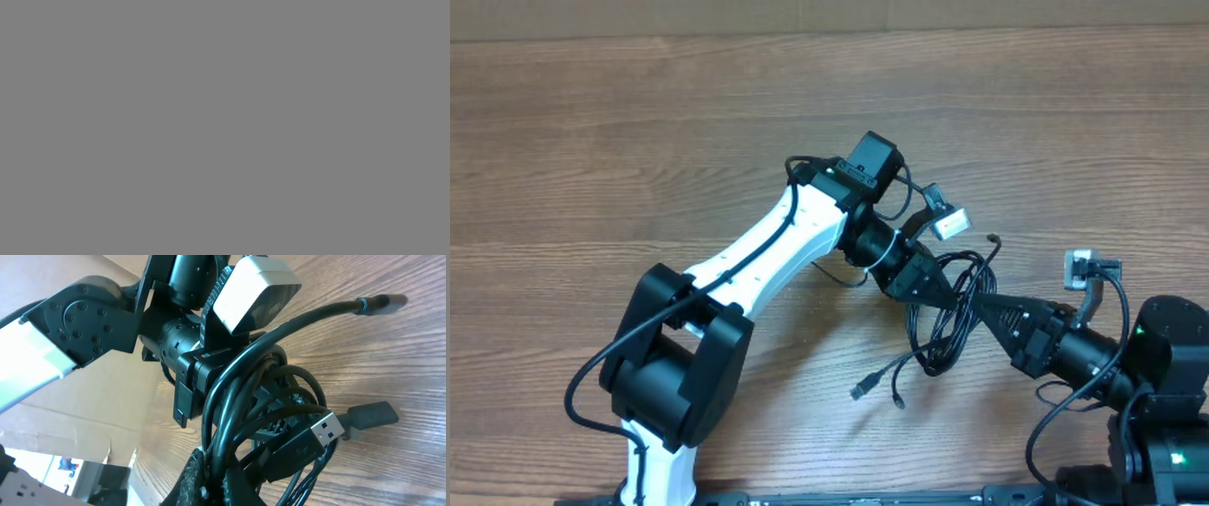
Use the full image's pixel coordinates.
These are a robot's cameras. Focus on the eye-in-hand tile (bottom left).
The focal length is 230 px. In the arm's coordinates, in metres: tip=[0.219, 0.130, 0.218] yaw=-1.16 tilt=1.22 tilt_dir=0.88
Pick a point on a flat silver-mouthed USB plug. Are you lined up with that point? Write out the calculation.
Flat silver-mouthed USB plug: pixel (324, 426)
Spot straight below the gripper: (408, 497)
Offset right in the image ~ 0.014 m, after correcting for the viewing angle (in raw pixels, the point is left of the landing spot)
Offset up in the image ~ 0.029 m
Image right, in the arm's axes = (cos(yaw), sin(yaw)) = (cos(-1.16), sin(-1.16)) = (0.399, -0.917)
Image up, in the arm's axes = (-sin(yaw), cos(yaw)) = (0.917, 0.399)
Move = offset right * image right + offset up * image up = 0.014 * (0.399, -0.917) + 0.029 * (0.917, 0.399) = (0.032, -0.001) m
Goal = tip + move = (0.219, 0.130) + (0.032, -0.001) = (0.251, 0.129) m
Distance to move = sqrt(0.032**2 + (-0.001)**2) = 0.032 m
Lined up (within 0.02 m)? 0.032 >= 0.02, so no
